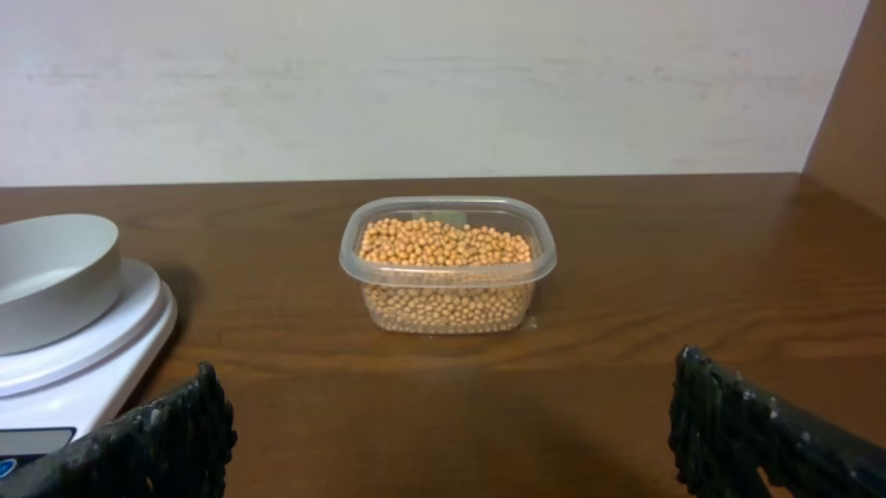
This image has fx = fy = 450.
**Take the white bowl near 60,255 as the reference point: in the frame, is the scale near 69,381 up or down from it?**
down

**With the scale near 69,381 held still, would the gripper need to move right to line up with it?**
nope

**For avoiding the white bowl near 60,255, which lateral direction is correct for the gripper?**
right

